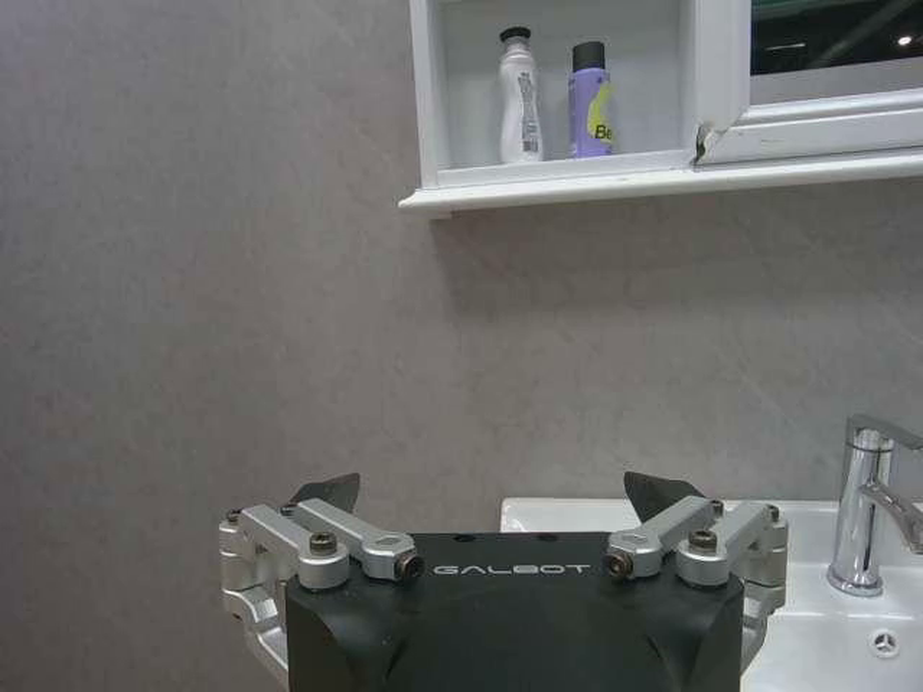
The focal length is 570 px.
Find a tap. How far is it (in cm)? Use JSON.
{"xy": [867, 498], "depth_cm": 56.7}
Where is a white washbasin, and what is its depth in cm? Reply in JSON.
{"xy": [831, 640], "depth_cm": 56.7}
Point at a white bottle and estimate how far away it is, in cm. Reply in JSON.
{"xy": [521, 133], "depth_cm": 59.6}
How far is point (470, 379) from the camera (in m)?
0.721
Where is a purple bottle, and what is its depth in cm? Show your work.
Pixel: (592, 87)
Edge pixels: (591, 42), (591, 156)
Size in the image = 156 - 42 = 114 px
Actual size: about 11.8 cm
Depth = focal length * actual size / size in the image = 570 * 11.8 / 114 = 59.0 cm
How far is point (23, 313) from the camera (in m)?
0.836
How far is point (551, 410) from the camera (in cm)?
70.9
